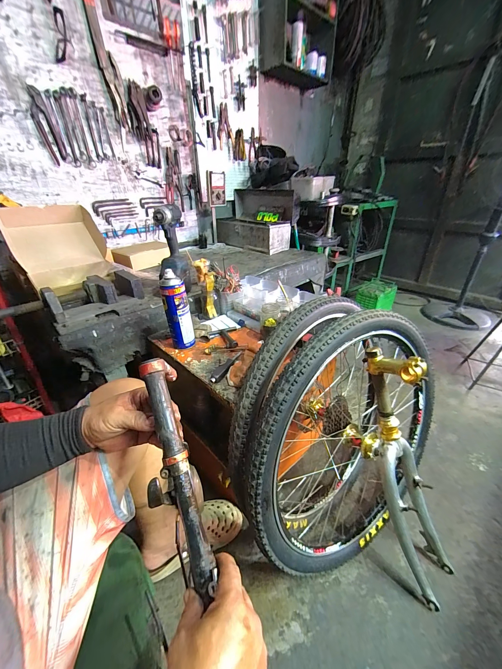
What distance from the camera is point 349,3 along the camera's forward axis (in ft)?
5.090

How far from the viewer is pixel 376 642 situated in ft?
1.901

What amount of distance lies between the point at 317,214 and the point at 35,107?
1460 mm

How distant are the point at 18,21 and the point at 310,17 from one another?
1429mm

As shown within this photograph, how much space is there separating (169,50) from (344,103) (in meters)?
1.532

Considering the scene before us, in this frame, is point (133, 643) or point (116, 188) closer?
point (133, 643)

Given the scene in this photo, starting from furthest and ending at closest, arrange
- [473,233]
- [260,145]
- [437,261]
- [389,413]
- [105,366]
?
[437,261] > [473,233] > [260,145] > [105,366] > [389,413]

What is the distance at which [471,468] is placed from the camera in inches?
36.60

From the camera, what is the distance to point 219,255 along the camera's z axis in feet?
4.842

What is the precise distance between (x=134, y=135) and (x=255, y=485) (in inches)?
59.43

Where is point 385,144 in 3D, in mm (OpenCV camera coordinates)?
(1035, -1468, 2007)

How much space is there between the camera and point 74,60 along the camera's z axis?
952 mm

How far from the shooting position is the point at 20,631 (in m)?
0.272

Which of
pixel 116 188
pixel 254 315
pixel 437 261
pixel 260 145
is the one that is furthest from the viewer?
pixel 437 261

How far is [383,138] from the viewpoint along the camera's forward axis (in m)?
2.023

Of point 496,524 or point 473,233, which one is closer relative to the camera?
point 496,524

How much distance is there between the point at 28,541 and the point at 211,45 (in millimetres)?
1958

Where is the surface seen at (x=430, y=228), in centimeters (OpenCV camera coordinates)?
(141.1, -83.4, 204.5)

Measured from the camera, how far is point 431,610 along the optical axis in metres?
0.624

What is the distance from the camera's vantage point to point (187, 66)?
1218 millimetres

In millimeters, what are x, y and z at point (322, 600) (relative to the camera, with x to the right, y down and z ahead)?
(177, 655, 641)

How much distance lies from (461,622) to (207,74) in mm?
2218

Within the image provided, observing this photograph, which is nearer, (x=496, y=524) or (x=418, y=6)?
(x=496, y=524)
